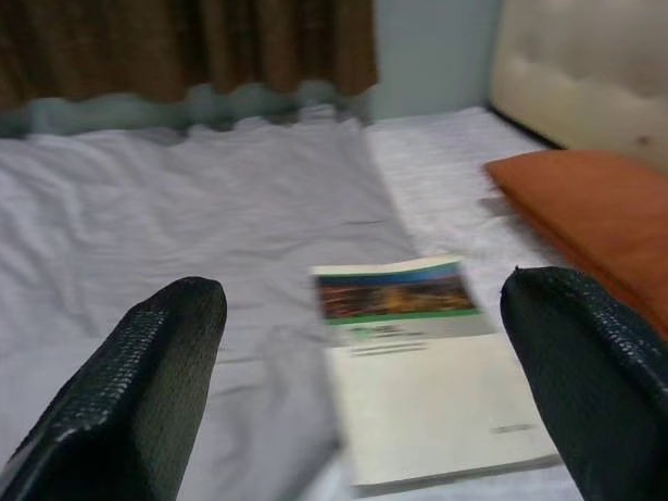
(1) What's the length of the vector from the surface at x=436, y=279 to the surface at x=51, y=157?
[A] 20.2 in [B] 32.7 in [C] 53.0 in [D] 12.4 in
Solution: B
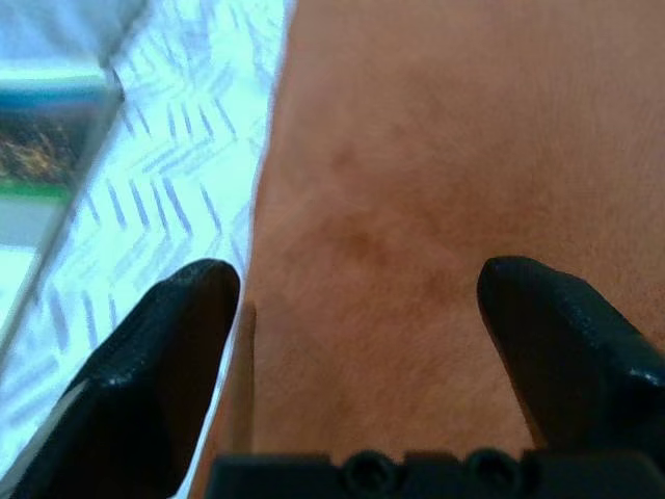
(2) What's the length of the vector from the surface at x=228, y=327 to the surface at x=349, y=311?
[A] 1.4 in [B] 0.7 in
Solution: A
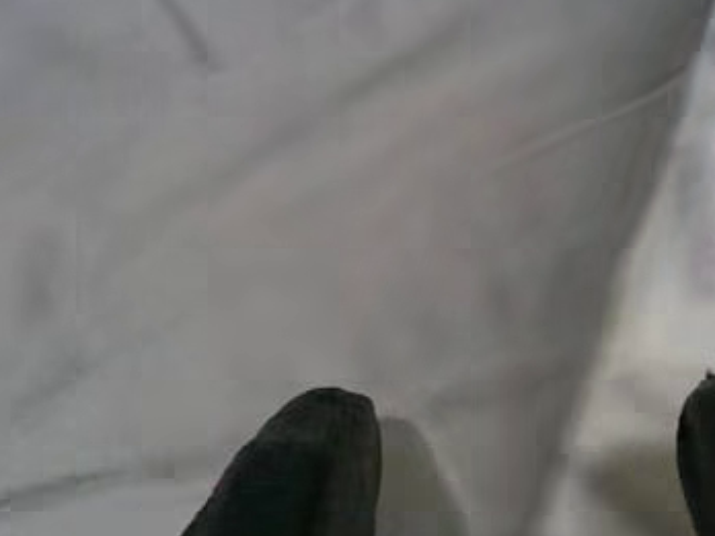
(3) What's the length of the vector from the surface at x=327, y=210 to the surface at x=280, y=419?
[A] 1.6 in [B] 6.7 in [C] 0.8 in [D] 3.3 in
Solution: A
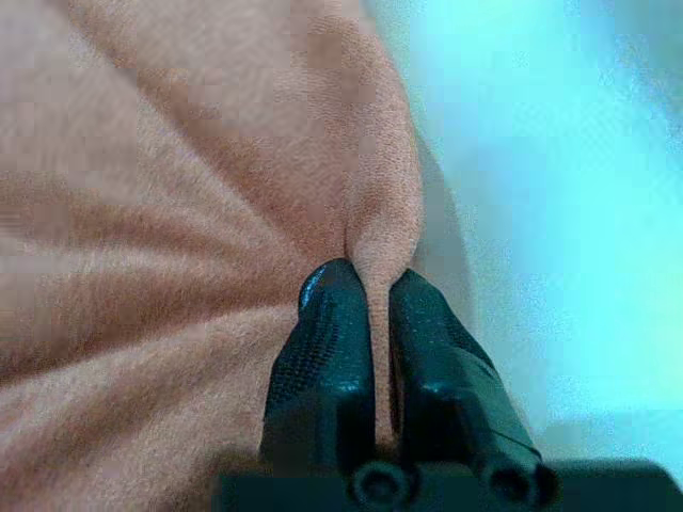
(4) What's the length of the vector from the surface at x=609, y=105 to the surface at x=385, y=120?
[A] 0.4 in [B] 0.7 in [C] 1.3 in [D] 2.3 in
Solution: D
